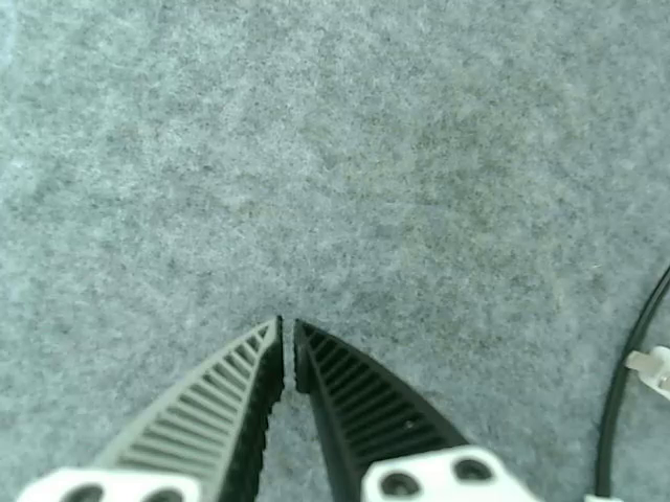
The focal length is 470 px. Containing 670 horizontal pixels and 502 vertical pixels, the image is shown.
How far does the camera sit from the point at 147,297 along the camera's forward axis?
14.0 cm

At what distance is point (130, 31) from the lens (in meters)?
0.150

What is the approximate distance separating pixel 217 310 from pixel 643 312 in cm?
15.2

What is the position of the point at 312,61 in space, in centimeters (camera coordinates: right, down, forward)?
(-0.7, -6.5, 16.1)

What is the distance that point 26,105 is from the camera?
0.141 m

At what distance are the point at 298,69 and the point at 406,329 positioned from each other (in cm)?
9.4

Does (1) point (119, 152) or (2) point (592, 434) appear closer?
(1) point (119, 152)

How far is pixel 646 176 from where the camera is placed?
0.600ft

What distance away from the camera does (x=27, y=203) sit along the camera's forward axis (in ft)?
0.450

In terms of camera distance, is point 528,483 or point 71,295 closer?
point 71,295

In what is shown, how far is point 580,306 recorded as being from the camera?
0.170 meters

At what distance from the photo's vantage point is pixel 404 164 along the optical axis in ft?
0.534

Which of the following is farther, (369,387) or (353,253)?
(353,253)

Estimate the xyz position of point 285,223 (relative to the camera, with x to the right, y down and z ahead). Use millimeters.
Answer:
(-15, -9, 152)

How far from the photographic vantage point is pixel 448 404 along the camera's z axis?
15.6 centimetres

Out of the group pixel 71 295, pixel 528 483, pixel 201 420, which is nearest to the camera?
pixel 201 420

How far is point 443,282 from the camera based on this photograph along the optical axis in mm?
161

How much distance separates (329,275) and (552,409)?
0.296 feet

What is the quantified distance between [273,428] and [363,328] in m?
0.041

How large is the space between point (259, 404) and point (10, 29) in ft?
0.448

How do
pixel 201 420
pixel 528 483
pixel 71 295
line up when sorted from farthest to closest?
1. pixel 528 483
2. pixel 71 295
3. pixel 201 420

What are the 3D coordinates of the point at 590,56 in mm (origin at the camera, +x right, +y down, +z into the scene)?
(100, -76, 185)

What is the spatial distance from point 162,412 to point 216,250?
0.212 feet
